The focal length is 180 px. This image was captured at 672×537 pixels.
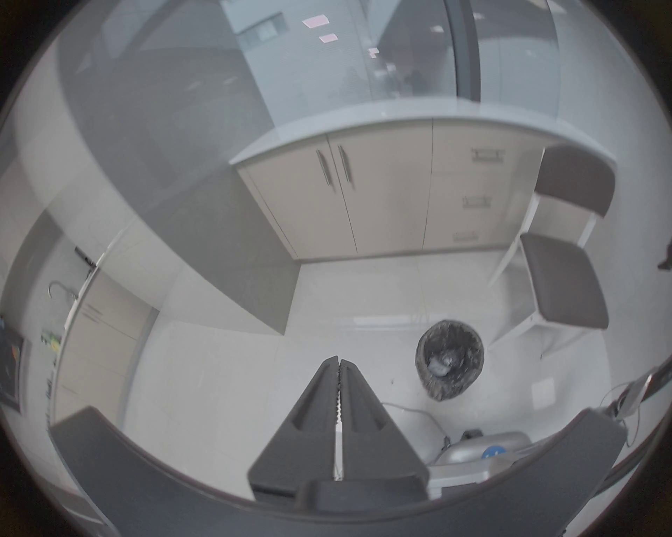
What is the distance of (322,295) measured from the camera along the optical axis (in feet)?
3.554

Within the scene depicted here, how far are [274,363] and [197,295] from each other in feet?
1.738

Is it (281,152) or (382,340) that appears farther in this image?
(382,340)

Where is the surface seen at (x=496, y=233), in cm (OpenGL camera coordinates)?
(89.7, 19.4, -79.0)

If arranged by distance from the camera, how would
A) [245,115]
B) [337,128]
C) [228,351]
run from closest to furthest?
[337,128] < [245,115] < [228,351]

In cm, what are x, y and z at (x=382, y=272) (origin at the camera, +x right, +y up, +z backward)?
(28.4, -2.2, -108.2)

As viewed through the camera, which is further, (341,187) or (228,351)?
(228,351)

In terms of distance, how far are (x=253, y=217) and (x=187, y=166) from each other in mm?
381

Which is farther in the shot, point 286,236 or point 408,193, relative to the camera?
point 286,236

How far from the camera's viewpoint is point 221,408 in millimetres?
759

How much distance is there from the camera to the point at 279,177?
27.67 inches

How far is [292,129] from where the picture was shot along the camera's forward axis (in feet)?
2.257

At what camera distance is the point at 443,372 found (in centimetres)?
54.6

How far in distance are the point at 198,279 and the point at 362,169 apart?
72.5cm

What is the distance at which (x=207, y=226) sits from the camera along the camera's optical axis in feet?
1.769

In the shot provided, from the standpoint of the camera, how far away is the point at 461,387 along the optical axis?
43.5 centimetres

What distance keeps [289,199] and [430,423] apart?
46.23 inches

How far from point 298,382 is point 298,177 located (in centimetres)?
95.8

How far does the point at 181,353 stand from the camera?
1036 mm

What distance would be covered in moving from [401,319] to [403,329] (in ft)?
0.172

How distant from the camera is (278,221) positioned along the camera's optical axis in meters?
0.905

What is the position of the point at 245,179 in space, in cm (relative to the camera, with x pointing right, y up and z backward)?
(-40.8, 40.0, -71.4)

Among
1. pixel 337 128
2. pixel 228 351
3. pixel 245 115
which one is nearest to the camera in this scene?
pixel 337 128
